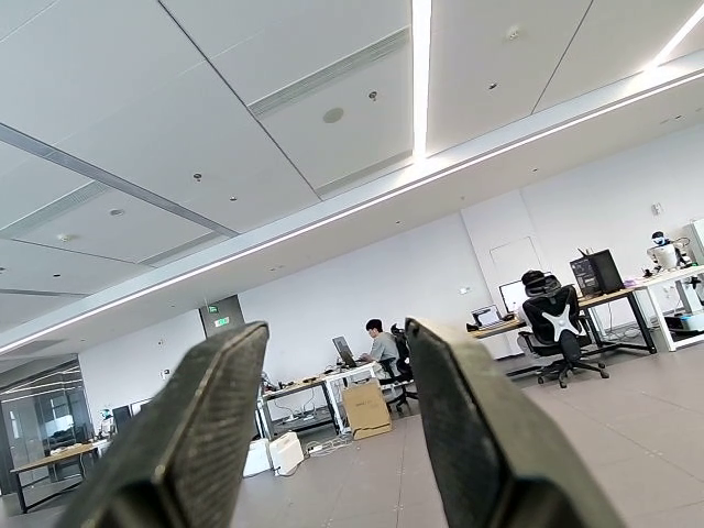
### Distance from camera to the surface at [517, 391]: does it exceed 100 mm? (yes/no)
No.

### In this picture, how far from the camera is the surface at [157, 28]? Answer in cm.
Roughly 141.2 cm.

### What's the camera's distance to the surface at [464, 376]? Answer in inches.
Roughly 2.6 in.

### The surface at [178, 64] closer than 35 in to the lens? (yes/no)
No.

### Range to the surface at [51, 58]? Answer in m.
Roughly 1.377 m.

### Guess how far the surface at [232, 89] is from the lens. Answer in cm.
Roughly 181.2 cm.

